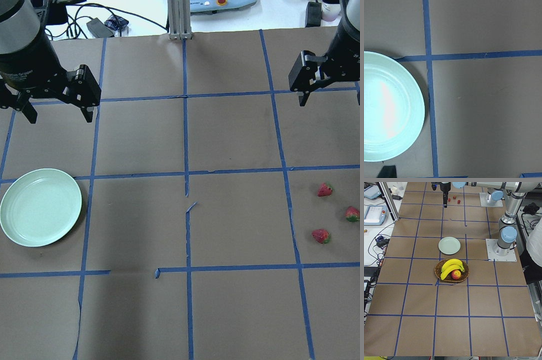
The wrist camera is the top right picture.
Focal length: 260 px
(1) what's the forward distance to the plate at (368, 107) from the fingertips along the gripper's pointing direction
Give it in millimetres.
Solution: ~303 millimetres
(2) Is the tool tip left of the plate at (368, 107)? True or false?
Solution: False
